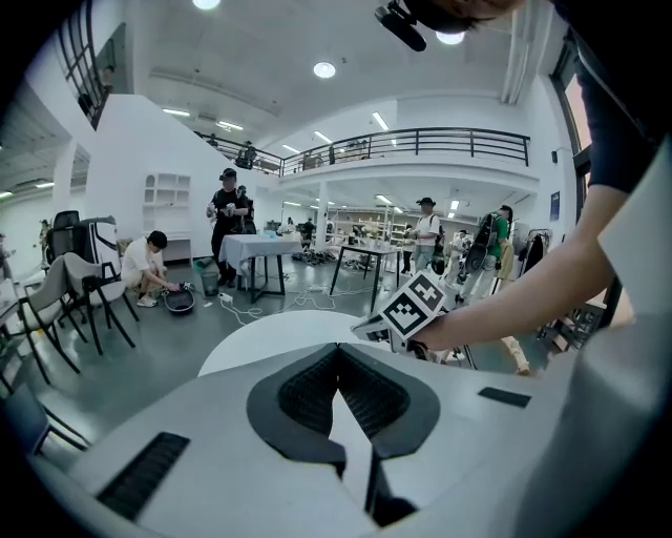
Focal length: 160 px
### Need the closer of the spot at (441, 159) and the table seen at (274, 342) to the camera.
the table seen at (274, 342)

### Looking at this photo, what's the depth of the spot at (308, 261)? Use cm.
426.5 centimetres

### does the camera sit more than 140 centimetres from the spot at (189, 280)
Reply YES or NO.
YES

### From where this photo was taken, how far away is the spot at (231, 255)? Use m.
1.644 metres

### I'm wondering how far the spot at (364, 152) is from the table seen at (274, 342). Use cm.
566.6 centimetres

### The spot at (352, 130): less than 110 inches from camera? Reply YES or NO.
NO

